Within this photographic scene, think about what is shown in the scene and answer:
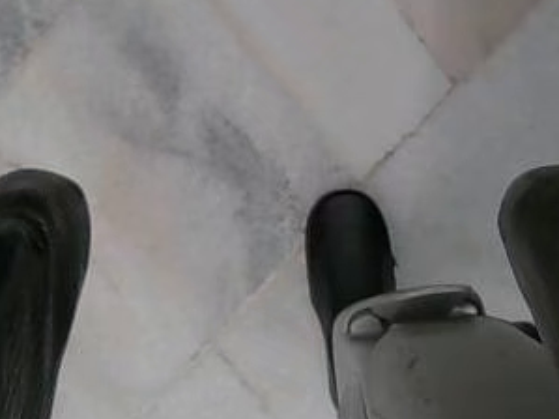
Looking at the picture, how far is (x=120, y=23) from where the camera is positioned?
24.66 inches

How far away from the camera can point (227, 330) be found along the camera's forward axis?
2.140ft

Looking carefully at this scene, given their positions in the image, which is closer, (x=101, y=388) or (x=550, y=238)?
(x=550, y=238)

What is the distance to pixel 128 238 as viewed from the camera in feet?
2.12

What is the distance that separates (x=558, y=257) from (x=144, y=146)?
1.870 feet

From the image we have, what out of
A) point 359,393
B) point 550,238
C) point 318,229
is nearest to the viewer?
point 550,238

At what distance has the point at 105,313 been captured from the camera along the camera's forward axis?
65.5 centimetres

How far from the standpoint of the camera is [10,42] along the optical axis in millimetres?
631

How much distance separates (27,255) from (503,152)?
0.59 metres

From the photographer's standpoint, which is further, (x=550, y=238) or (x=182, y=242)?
(x=182, y=242)

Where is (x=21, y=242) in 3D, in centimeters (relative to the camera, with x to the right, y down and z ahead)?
(-2.6, 0.3, 7.7)

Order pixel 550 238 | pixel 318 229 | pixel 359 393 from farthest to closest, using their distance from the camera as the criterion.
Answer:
pixel 318 229
pixel 359 393
pixel 550 238

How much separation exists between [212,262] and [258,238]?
1.78 inches

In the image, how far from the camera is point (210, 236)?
0.64 m

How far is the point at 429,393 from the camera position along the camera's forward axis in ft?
0.79

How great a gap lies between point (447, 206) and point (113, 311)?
0.976 feet

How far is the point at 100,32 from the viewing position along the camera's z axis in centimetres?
62.8

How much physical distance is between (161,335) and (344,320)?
0.33 meters

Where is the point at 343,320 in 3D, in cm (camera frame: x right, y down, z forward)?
(3.0, 5.1, 35.9)

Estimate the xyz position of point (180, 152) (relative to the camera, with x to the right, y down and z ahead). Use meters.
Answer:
(-0.084, -0.050, 0.637)

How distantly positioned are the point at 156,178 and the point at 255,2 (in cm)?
17.0

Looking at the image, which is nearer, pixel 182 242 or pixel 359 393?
pixel 359 393

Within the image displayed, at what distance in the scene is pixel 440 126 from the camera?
0.63 metres
